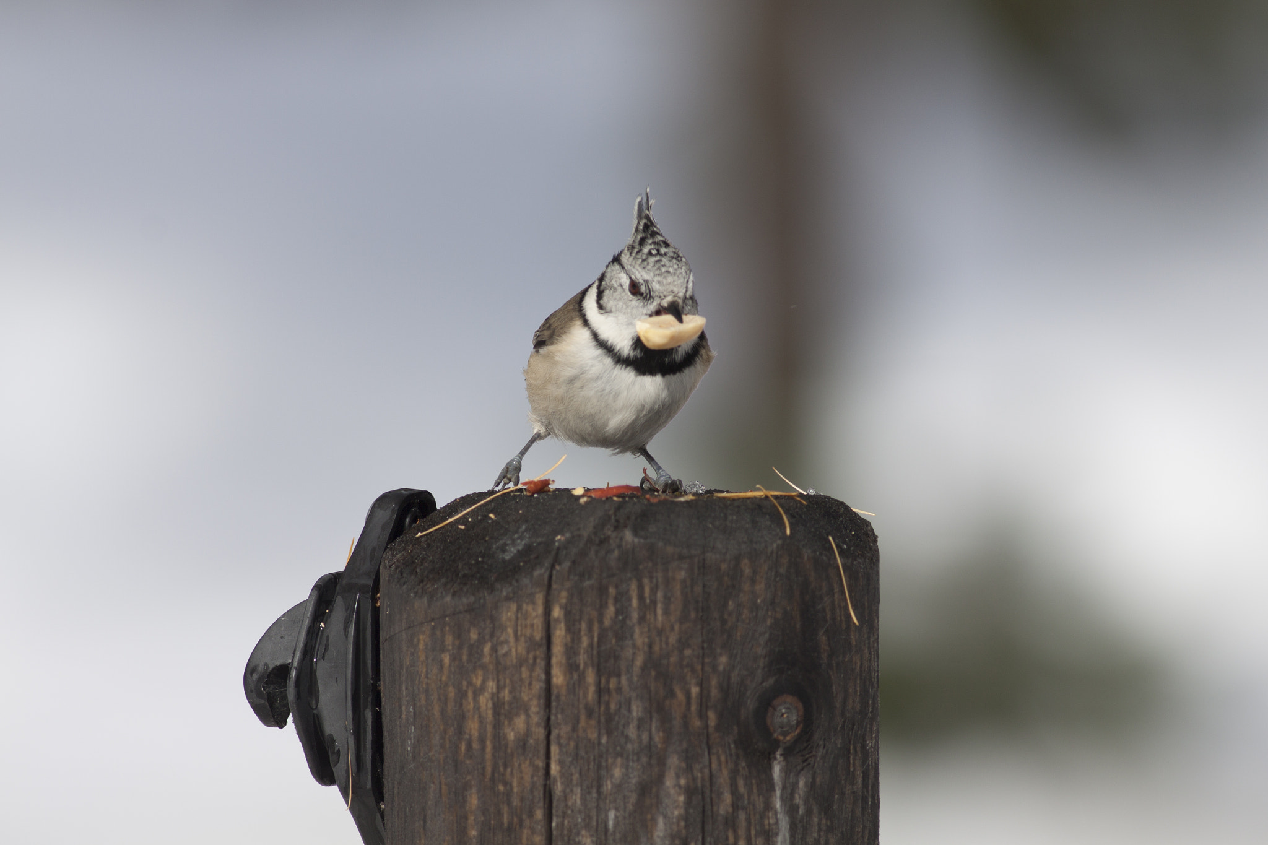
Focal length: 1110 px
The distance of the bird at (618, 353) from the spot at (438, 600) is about 12.8 centimeters.
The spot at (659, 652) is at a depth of 17.1 centimeters.
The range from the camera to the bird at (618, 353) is 29.4 centimeters.
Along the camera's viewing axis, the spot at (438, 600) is 17.9 centimeters out.
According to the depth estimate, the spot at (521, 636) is 17.2 centimeters from the camera.
